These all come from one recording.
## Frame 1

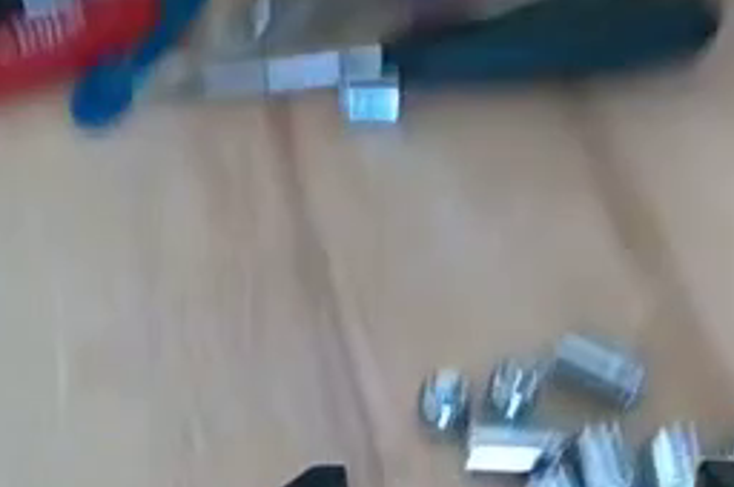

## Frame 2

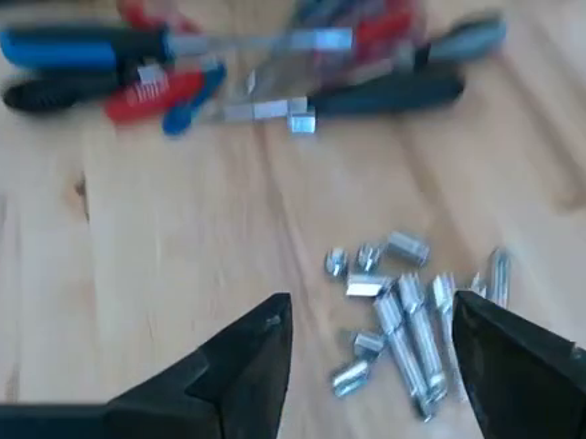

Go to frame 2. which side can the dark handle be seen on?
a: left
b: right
b: right

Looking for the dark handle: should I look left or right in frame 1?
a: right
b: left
a: right

